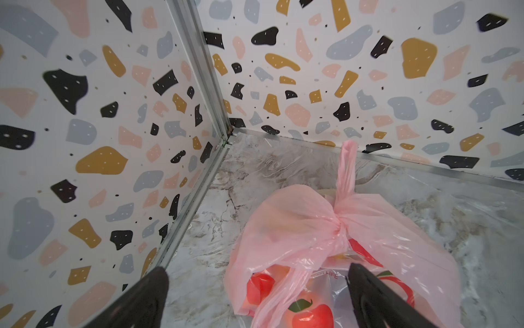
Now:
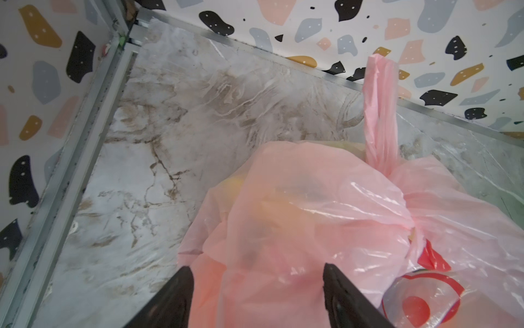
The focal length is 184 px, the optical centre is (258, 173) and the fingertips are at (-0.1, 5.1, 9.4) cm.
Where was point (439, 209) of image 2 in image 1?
[350, 214]
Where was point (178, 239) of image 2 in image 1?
[233, 241]
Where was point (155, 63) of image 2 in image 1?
[237, 152]
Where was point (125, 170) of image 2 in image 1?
[215, 202]
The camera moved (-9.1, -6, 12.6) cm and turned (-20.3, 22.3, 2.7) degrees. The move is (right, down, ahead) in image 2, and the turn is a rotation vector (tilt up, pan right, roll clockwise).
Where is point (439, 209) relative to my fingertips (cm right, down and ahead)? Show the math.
Match in image 1: (350, 214)
Lens distortion: small
Corrected for the turn = (350, 214) rotated by (20.3, -22.3, -2.7) degrees = (271, 144)
Disparity in x = 271 - 439 = -168 px
Pixels from centre = 271 - 258 = 13 px
Depth = (focal length * move right - pixels from centre * move ahead) / disparity = (184 * (-9.1) - 13 * 12.6) / (-168) = (-1674.4 - 163.8) / (-168) = -1838.2 / (-168) = 10.9 cm
Right of the camera = (x - centre x) * depth / focal length = (439 - 258) * 10.9 / 184 = 10.7 cm
Down from the camera = (y - centre y) * depth / focal length = (209 - 173) * 10.9 / 184 = 2.1 cm
Offset = (right, down, depth) - fingertips = (10.7, 2.1, 10.9) - (-0.1, 5.1, 9.4) = (10.8, -3.0, 1.5) cm
Between the fingers? no
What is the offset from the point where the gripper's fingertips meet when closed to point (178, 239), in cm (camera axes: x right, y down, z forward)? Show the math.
Match in image 1: (233, 241)
Lens distortion: small
Corrected for the turn = (233, 241) rotated by (20.3, -22.3, -2.7) degrees = (158, 179)
Disparity in y = 179 - 239 = -60 px
Pixels from centre = 179 - 173 = 6 px
Depth = (focal length * move down - pixels from centre * move ahead) / disparity = (184 * (-6) - 6 * 12.6) / (-60) = (-1104 - 75.6) / (-60) = -1179.6 / (-60) = 19.7 cm
Right of the camera: about -8.5 cm
Down from the camera: about 6.6 cm
Offset = (right, down, depth) - fingertips = (-8.5, 6.6, 19.7) - (-0.1, 5.1, 9.4) = (-8.4, 1.5, 10.3) cm
Between the fingers? no
